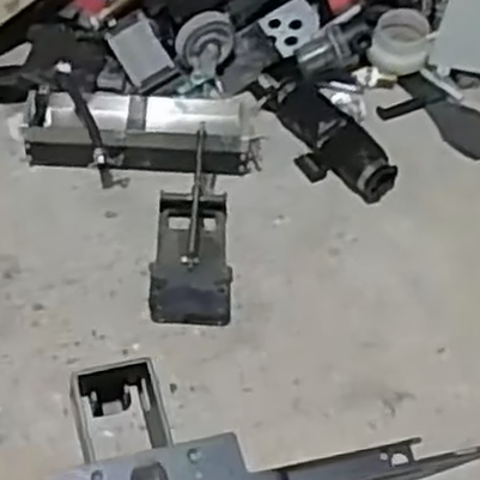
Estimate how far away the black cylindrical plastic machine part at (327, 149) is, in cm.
132.1
